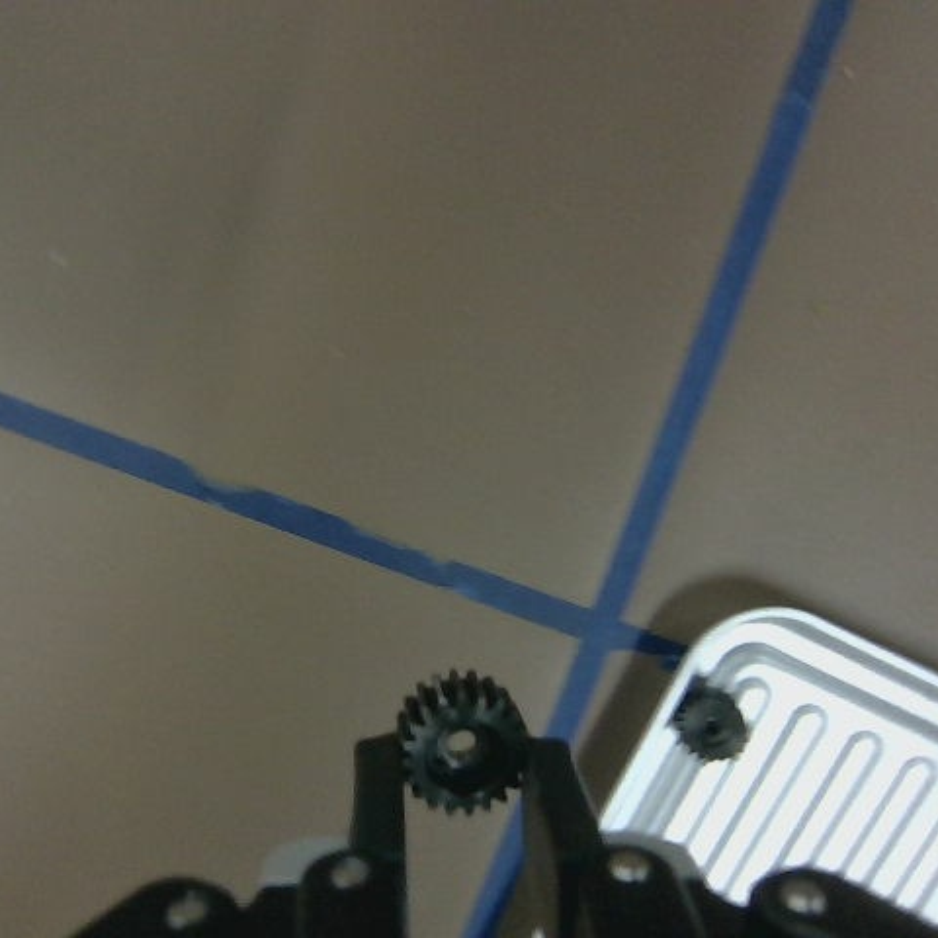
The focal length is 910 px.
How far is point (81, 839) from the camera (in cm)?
29.4
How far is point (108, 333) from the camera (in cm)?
26.8
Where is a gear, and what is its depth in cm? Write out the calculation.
Pixel: (462, 727)
Opposite edges: (436, 677), (488, 808)
Size in pixels = √((488 − 436)² + (808 − 677)²) = 141 px
Physical size ≈ 2.3 cm
Depth = focal length × physical size ÷ size in pixels = 910 × 2.3 ÷ 141 = 14.8 cm
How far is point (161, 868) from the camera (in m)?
0.296
